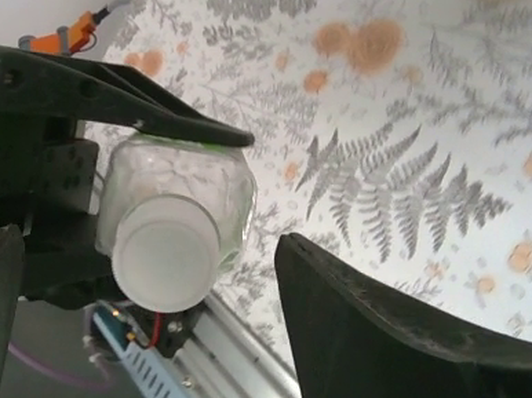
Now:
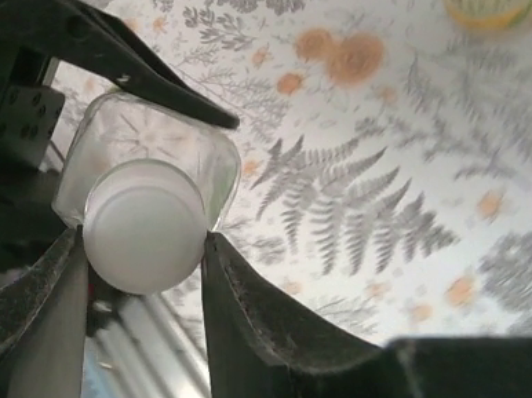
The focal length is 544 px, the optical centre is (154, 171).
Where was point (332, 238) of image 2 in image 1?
[384, 225]
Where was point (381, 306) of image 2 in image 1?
[443, 284]
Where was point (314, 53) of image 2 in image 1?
[334, 47]
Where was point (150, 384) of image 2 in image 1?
[233, 396]
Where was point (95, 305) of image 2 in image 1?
[169, 326]
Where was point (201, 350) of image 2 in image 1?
[277, 355]
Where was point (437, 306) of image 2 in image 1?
[501, 275]
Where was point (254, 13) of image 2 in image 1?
[269, 20]
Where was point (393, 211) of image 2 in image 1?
[439, 188]
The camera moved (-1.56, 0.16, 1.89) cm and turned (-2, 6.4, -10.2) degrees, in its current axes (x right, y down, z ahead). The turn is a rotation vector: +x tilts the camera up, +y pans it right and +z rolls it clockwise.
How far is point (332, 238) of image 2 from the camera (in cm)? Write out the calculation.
Match in image 1: (384, 225)
Lens distortion: small
With the camera's turn undone = (384, 225) rotated by (2, -6.4, 10.2) degrees = (304, 237)
Shift in x = 304 − 332 = -28 px
Pixels from centre = 304 − 154 = 150 px
Depth = (focal length × move right − pixels from centre × move ahead) ÷ shift = (544 × (-1.56) − 150 × 1.89) ÷ (-28) = (-848.64 − 283.5) ÷ (-28) = -1132.14 ÷ (-28) = 40.4 cm
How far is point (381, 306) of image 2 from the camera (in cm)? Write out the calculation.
Match in image 1: (443, 284)
Lens distortion: small
With the camera's turn undone = (443, 284) rotated by (2, -6.4, 10.2) degrees = (347, 301)
Shift in x = 347 − 381 = -34 px
Pixels from centre = 347 − 154 = 193 px
Depth = (focal length × move right − pixels from centre × move ahead) ÷ shift = (544 × (-1.56) − 193 × 1.89) ÷ (-34) = (-848.64 − 364.77) ÷ (-34) = -1213.41 ÷ (-34) = 35.7 cm
